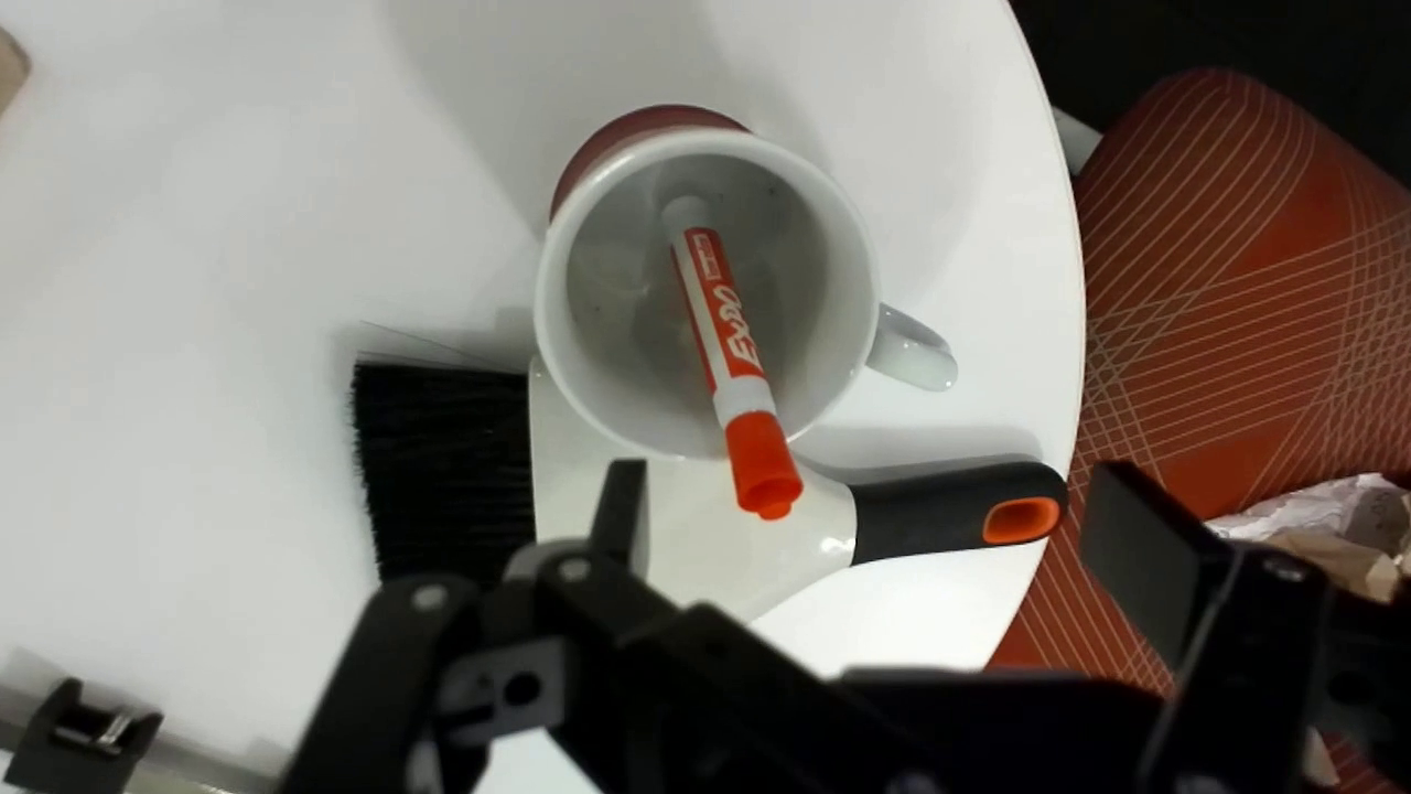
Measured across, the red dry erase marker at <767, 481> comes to 1.6 cm.
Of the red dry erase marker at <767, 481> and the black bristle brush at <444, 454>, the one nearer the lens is the red dry erase marker.
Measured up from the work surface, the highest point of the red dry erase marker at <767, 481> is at 10.2 cm.
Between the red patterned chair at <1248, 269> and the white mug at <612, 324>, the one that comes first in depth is the white mug.
